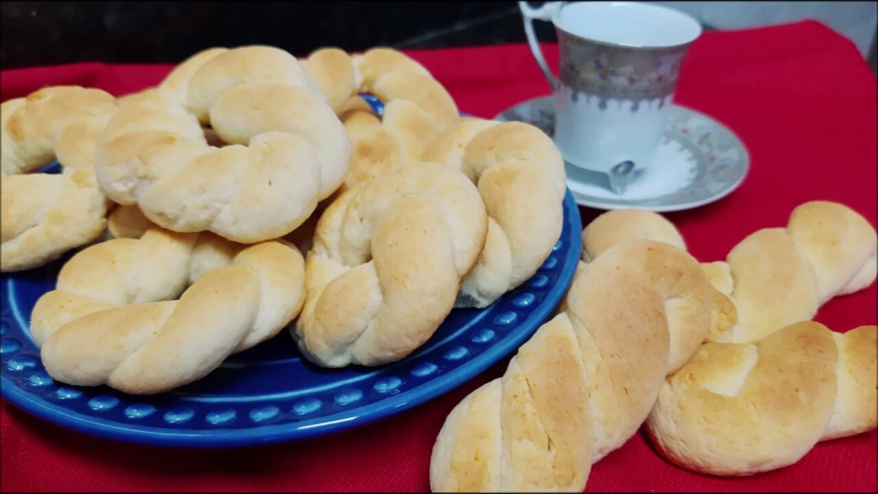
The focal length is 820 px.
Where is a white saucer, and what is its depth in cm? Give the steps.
Position in the image: (679, 156)
Opposite edges: (494, 119), (745, 173)
Apparent size = √((745 − 494)² + (173 − 119)²) = 257 px
Real size ≈ 12.3 cm
Depth = focal length × real size ÷ apparent size = 820 × 12.3 ÷ 257 = 39.2 cm
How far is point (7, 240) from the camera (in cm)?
29.7
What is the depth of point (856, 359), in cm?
25.7
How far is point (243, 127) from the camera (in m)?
0.290
